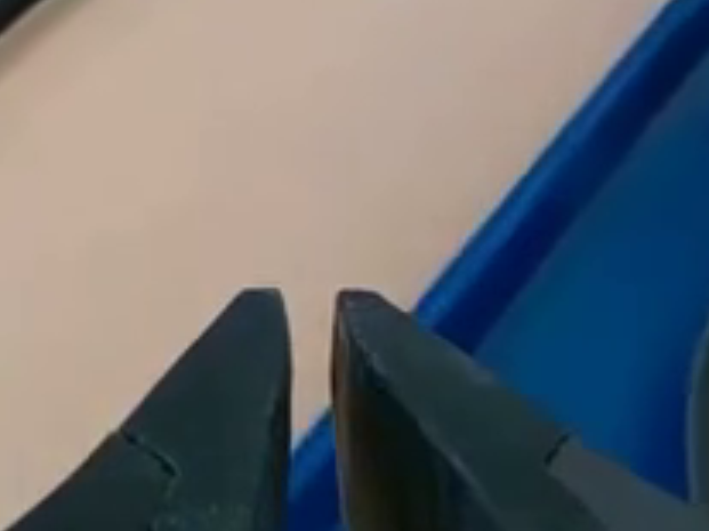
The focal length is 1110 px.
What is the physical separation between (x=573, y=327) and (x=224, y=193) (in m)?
0.14

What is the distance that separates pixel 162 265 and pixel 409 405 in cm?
35.3

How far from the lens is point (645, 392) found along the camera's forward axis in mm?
423

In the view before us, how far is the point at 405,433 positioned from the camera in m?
0.08

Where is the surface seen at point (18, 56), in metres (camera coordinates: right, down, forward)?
(-0.149, -0.092, 0.472)

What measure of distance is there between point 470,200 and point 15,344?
7.55 inches

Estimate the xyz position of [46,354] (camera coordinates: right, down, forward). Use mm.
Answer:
(-113, 32, 398)

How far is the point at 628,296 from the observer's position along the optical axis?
1.455ft

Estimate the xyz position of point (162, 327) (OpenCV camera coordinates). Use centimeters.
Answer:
(-7.2, 2.3, 41.2)

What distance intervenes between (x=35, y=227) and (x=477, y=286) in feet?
0.56

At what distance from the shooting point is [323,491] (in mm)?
373

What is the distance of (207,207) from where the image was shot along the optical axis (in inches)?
17.49

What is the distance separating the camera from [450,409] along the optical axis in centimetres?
8.1

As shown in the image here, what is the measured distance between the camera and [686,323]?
44.1 centimetres

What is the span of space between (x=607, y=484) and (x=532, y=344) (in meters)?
0.36

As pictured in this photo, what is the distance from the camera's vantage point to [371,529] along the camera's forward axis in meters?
0.09

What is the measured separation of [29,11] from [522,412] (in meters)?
0.45

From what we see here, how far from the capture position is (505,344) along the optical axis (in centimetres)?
42.6

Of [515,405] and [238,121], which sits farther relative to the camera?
[238,121]

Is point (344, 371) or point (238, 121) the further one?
point (238, 121)
